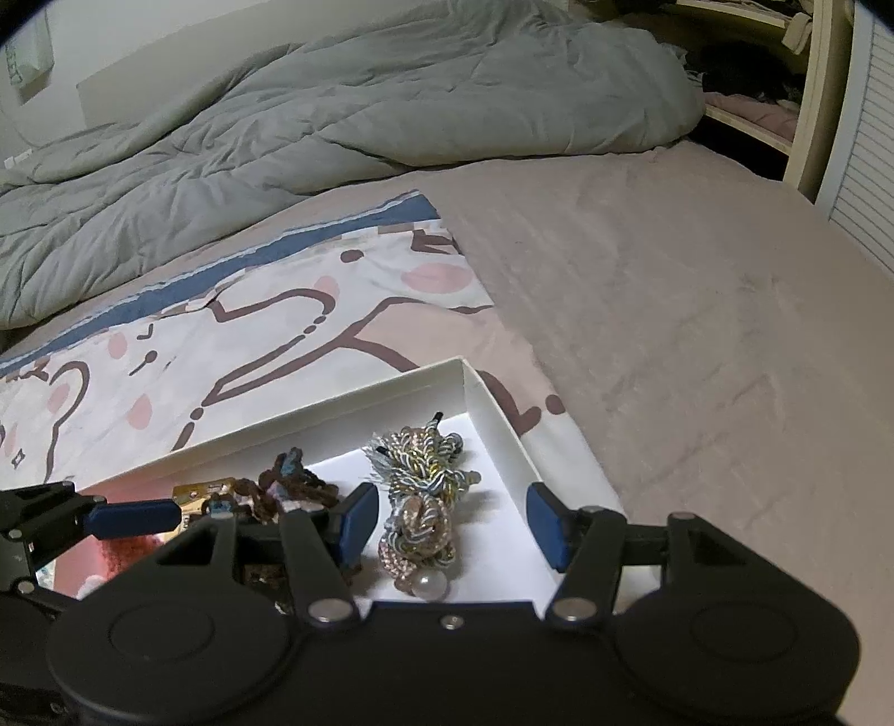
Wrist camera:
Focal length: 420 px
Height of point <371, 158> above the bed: 0.04 meters
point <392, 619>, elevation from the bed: 0.19 meters
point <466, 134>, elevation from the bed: 0.05 meters
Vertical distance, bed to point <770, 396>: 0.00 meters
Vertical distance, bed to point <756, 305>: 0.00 meters
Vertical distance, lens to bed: 0.25 meters
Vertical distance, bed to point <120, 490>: 0.07 meters
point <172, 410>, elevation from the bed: 0.03 meters
